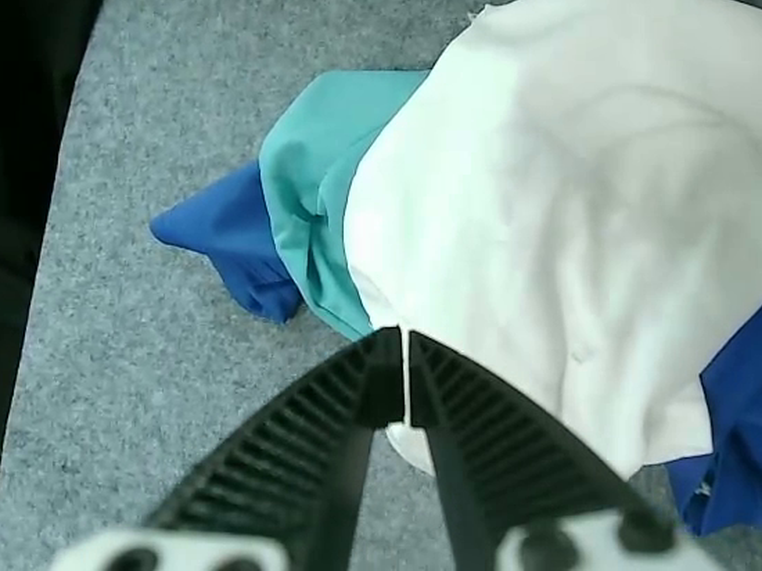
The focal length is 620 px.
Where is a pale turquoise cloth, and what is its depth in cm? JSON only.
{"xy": [312, 151], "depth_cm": 27.8}
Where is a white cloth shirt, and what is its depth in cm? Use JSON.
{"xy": [617, 161], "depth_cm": 23.6}
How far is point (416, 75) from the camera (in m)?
0.298
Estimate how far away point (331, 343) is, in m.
0.336
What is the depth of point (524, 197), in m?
0.230
